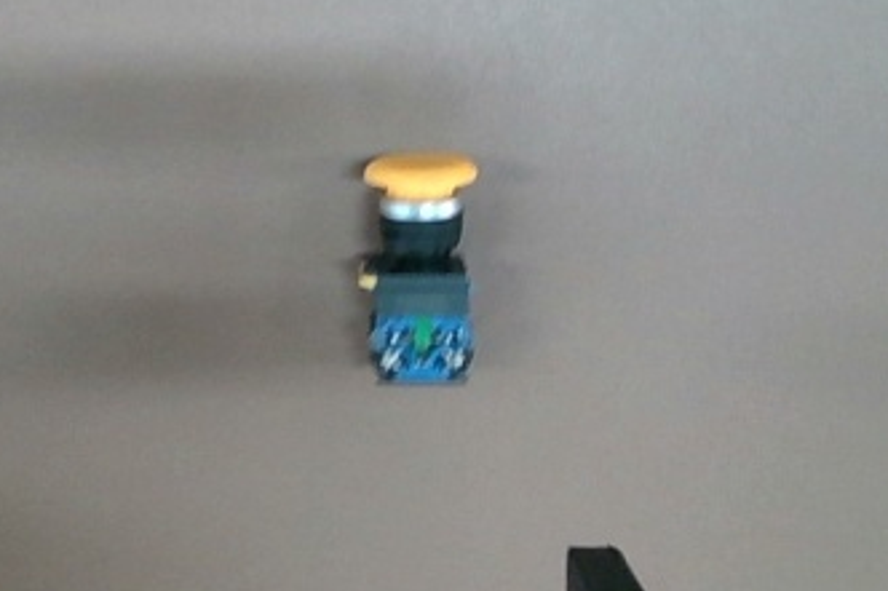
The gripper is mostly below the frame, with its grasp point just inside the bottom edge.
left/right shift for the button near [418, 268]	Right by 4 cm.
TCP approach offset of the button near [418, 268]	20 cm.
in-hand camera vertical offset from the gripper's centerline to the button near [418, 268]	Up by 1 cm.
